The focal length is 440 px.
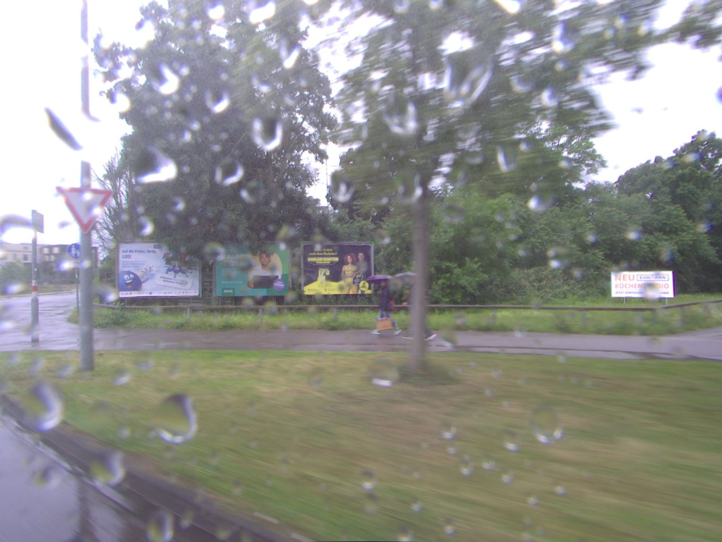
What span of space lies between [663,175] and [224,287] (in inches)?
1481

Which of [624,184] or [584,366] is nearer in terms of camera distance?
[584,366]

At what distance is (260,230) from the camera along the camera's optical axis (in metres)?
24.3

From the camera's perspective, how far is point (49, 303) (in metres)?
7.10

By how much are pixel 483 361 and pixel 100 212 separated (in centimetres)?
732

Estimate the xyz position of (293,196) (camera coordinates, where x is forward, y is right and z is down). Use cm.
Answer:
(2164, -326, -348)

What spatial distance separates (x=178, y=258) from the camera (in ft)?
69.9

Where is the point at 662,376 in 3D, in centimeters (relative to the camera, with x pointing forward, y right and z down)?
(729, 498, 168)

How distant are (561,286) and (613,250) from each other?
11.4m

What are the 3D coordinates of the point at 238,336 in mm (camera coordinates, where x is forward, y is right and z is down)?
(12845, -3568, 1828)

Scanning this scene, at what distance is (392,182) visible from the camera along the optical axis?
22.0ft

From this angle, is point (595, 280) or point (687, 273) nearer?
point (595, 280)

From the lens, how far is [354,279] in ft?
76.4

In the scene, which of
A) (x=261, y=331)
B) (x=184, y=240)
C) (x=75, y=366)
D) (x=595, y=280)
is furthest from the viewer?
(x=595, y=280)

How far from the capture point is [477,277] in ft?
67.6

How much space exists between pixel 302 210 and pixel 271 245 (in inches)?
99.1

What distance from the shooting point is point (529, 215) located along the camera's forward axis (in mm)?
29407

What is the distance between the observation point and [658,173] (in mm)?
39120

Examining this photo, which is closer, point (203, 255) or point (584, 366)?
point (584, 366)

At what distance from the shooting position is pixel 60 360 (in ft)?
28.4

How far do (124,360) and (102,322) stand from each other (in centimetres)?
754

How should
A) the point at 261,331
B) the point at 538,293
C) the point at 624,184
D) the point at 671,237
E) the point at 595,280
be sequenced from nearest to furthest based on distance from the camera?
the point at 261,331, the point at 538,293, the point at 595,280, the point at 671,237, the point at 624,184

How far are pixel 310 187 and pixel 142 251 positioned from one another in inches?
348
